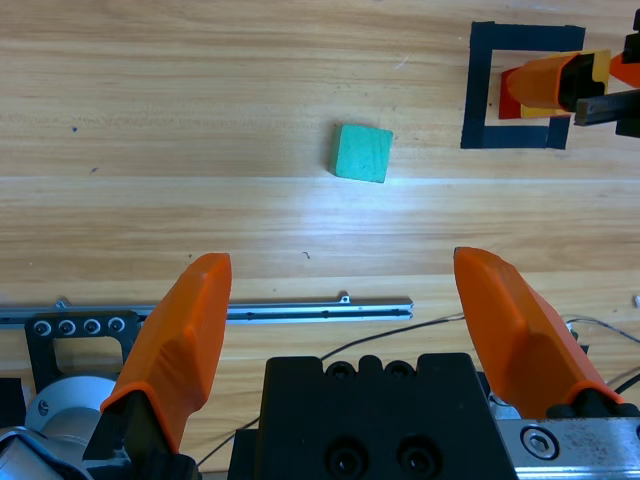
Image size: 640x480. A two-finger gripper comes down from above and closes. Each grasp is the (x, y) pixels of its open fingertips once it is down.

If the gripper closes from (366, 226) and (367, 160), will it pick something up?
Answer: No

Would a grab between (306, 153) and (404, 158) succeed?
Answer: Yes

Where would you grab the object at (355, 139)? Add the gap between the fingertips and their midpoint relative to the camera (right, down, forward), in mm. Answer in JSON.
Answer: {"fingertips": [[319, 149], [391, 156]], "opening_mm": 62, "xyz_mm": [31, -76, 332]}

